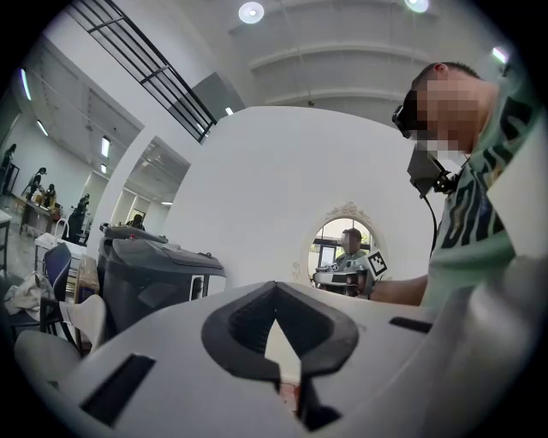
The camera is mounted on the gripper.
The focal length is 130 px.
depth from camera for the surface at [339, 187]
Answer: 878 mm.
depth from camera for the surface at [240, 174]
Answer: 1327 mm.
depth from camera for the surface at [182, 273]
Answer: 469 mm.
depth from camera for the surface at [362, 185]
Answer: 820 mm.
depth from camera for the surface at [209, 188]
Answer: 1466 mm.
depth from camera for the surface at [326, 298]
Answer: 76 mm.
